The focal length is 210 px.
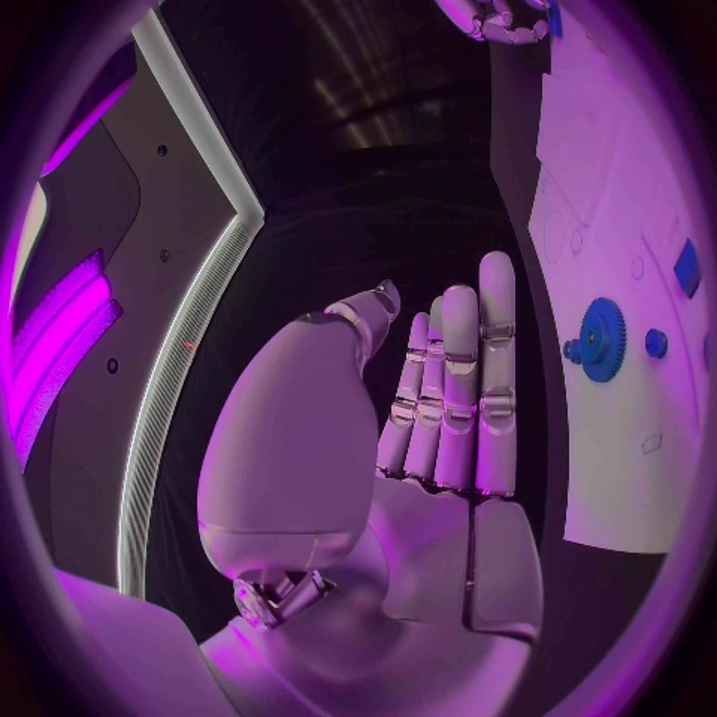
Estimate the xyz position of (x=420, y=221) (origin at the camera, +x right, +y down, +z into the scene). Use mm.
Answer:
(279, -528, 863)

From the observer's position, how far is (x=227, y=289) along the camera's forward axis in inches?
48.52

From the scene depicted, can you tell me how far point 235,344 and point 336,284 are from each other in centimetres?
63.6

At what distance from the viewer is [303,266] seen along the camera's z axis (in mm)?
1027

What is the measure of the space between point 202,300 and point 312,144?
1.180 meters

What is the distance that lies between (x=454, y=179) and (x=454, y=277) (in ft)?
1.898

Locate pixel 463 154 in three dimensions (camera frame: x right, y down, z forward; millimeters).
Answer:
(624, -1008, 907)

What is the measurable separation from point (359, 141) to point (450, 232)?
33.65 inches

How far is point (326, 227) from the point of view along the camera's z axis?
1.080m

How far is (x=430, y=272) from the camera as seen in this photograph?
76.6 cm

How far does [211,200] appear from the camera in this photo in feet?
3.791

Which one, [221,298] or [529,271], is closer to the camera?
[529,271]

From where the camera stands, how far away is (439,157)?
3.141ft

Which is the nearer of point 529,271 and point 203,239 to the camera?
point 529,271

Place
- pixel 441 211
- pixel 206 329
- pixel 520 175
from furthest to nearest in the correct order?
pixel 206 329 > pixel 441 211 > pixel 520 175

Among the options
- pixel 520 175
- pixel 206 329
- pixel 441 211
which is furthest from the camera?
pixel 206 329

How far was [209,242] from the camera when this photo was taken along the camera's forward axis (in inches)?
46.60

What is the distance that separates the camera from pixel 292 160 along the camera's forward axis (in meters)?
1.207

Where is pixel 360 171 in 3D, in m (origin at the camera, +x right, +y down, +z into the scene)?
(-0.008, -1.034, 1.162)

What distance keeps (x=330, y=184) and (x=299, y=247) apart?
49.4 centimetres

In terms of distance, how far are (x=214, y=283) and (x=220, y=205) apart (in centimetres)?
56.0

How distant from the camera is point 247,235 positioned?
4.468ft

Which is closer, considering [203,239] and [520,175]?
[520,175]
